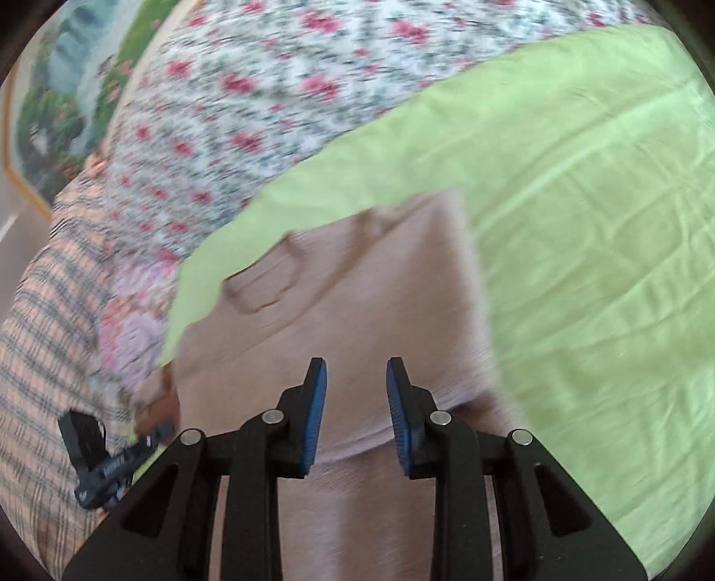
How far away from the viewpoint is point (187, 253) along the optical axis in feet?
1.909

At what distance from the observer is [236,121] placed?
32.6 cm

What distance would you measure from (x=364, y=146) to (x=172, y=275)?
1.872ft

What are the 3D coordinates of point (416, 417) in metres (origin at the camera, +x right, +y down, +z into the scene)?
(0.019, 0.038, 0.078)

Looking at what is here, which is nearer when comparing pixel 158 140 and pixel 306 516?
pixel 306 516

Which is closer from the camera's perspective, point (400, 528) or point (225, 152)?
point (400, 528)

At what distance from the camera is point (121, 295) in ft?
1.734

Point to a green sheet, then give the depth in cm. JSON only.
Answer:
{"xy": [581, 201], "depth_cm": 13.5}

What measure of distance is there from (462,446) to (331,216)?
28.9 cm

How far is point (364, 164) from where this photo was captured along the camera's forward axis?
302mm

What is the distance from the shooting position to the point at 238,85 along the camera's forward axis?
0.278m

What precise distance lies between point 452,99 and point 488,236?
18.5 cm

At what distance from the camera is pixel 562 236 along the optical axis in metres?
0.141

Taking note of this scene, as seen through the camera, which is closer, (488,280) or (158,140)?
(488,280)

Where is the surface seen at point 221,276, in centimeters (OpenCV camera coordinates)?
(-22.7, -3.2, 43.2)

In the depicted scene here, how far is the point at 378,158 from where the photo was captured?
0.956 ft

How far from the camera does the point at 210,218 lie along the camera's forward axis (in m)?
0.476

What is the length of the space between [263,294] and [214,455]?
0.930 ft
